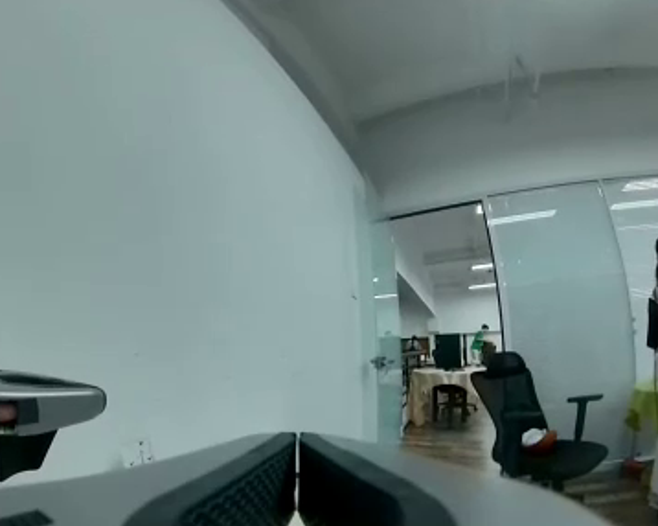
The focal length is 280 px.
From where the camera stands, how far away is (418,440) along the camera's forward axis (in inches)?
104.43

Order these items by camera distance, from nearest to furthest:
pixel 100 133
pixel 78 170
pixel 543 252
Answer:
pixel 78 170 → pixel 100 133 → pixel 543 252

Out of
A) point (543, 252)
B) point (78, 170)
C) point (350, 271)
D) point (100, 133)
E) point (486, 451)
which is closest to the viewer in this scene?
point (78, 170)

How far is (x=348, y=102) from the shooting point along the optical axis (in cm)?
255.9

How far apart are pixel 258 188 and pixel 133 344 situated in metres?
0.699

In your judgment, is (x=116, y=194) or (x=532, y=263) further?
(x=532, y=263)

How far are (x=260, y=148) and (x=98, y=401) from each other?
1059mm

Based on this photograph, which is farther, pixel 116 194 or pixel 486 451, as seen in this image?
pixel 486 451

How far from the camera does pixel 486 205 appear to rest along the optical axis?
90.34 inches

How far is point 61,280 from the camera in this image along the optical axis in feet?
1.211

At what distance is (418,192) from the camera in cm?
257.5

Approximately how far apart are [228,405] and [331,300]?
0.819 meters

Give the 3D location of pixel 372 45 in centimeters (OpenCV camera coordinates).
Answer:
(37.7, -176.4, 198.8)

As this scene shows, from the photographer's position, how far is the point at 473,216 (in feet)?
8.467

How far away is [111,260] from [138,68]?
0.538 m

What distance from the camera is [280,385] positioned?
0.907 meters

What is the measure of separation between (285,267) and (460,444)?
111.27 inches

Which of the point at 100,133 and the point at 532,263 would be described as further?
the point at 532,263

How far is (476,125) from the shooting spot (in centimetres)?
244.3

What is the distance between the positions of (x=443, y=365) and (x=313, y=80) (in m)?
3.341

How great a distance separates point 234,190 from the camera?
870 millimetres

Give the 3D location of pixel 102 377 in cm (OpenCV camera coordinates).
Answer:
(-42.9, 20.9, 39.5)

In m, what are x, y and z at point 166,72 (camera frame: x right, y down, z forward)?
(-0.456, -0.574, 0.662)
